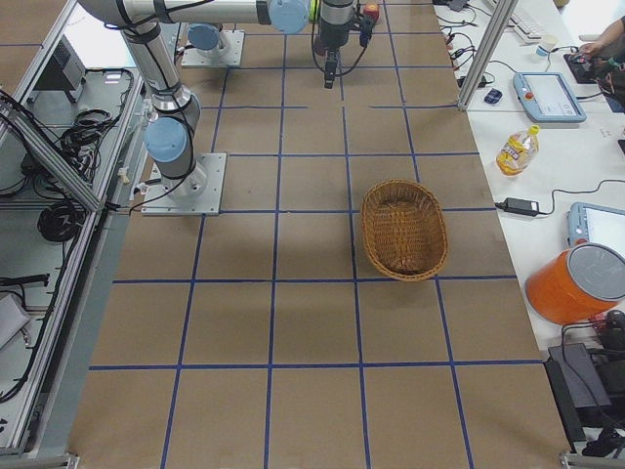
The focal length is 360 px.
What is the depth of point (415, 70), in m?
1.52
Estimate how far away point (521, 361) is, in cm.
94.7
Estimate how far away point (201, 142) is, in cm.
133.8
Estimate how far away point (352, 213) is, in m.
1.18
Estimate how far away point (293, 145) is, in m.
1.32
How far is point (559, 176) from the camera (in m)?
1.34
